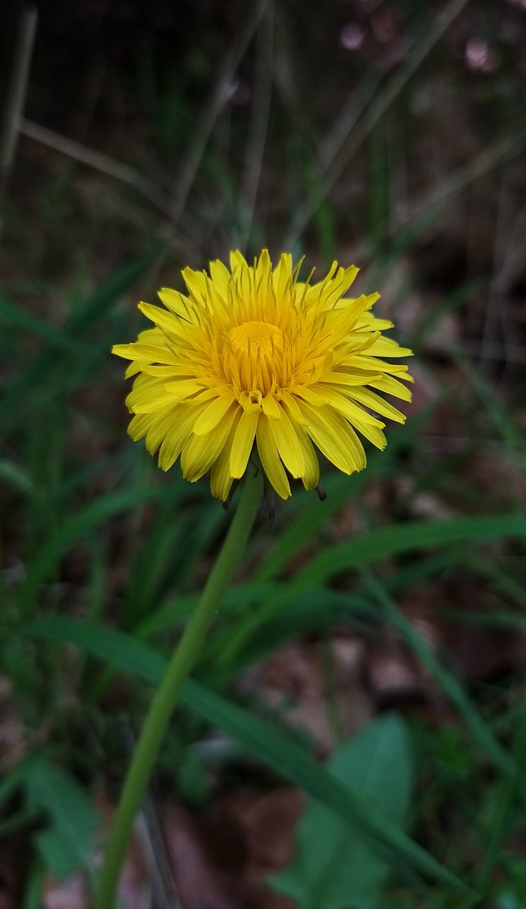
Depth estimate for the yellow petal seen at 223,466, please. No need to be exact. Roughly 0.14 m.
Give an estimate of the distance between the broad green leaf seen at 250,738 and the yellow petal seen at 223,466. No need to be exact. Roughly 0.05 m.
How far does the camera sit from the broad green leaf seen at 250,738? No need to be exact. Roughly 0.16 m.
